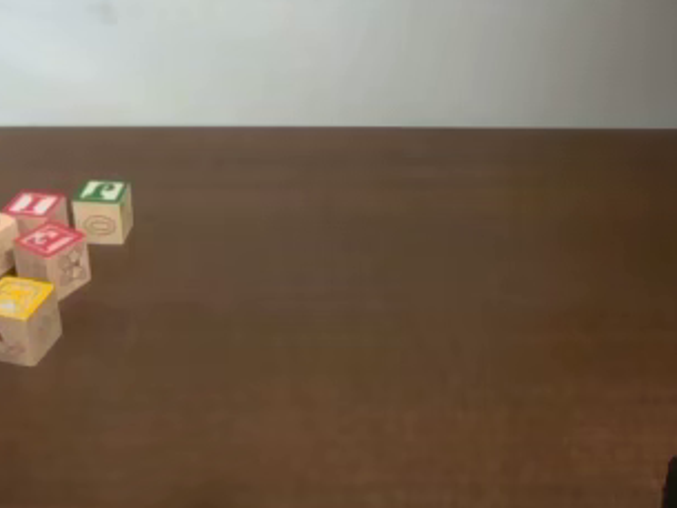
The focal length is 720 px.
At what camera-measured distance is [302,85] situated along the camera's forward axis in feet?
1.992

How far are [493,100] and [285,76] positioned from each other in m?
0.184

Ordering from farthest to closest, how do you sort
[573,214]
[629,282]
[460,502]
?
[573,214] → [629,282] → [460,502]

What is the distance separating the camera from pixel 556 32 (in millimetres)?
614

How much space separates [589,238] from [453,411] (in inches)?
8.11

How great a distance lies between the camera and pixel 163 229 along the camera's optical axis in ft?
1.528

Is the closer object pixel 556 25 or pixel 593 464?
pixel 593 464

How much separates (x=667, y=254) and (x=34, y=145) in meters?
0.472

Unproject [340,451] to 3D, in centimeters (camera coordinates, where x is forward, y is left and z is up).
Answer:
(32.2, 0.0, -8.6)

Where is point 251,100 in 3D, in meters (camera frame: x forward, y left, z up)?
(0.608, 0.075, 0.131)

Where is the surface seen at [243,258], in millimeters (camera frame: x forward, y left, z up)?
(445, 60, -3)

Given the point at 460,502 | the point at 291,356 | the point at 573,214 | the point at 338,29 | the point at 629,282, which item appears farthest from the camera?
the point at 338,29

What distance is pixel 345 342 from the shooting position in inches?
15.14

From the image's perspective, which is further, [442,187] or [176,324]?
[442,187]

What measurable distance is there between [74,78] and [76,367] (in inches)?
12.39

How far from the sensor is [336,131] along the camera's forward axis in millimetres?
623

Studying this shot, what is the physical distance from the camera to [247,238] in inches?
18.35

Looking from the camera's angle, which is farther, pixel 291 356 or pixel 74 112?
pixel 74 112

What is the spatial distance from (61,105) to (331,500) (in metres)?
0.432

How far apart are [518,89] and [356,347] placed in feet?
1.146

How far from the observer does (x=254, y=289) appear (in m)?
0.419

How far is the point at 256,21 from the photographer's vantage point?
0.571 meters

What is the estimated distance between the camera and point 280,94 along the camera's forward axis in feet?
1.995
